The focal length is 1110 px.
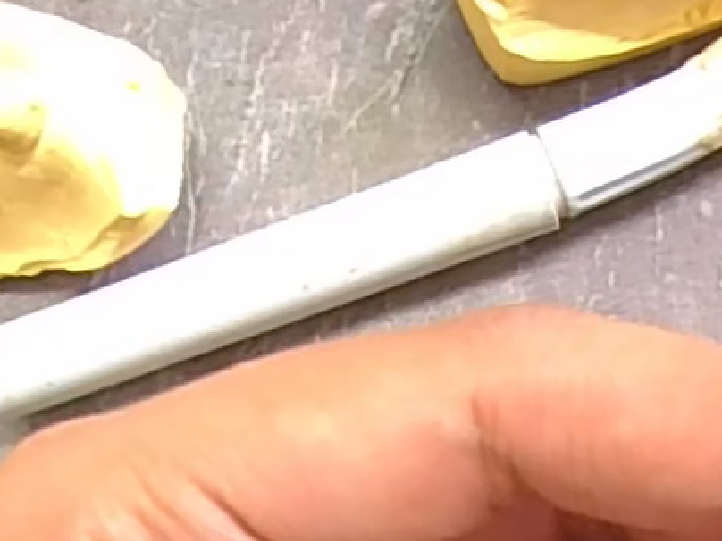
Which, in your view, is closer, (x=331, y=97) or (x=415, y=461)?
(x=415, y=461)

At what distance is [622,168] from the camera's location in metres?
0.13

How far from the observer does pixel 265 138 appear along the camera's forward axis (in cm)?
14.6

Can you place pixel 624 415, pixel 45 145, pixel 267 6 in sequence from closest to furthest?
pixel 624 415
pixel 45 145
pixel 267 6

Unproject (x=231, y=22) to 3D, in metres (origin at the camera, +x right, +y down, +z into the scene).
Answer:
(-0.017, -0.032, 0.148)

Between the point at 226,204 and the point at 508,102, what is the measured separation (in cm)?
3.8

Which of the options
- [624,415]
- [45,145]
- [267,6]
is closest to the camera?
[624,415]

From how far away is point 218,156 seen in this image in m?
0.15

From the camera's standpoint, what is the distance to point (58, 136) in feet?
0.41

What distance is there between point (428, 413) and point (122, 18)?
0.289 ft

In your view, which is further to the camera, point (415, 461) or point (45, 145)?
point (45, 145)

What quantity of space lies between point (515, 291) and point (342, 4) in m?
0.04

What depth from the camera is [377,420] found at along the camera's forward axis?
0.08m

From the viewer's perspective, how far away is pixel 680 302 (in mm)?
134

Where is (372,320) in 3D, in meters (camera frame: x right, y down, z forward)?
(0.002, 0.006, 0.140)

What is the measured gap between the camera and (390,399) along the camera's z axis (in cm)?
8.4

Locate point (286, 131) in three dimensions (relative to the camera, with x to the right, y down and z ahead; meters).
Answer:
(-0.009, -0.018, 0.146)

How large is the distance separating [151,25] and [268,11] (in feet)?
0.05

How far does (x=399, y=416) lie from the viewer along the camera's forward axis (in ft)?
0.28

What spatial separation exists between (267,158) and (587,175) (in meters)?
0.04

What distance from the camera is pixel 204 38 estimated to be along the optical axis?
14.8cm

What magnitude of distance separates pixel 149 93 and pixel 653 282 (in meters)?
0.06

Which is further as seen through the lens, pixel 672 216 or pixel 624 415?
pixel 672 216
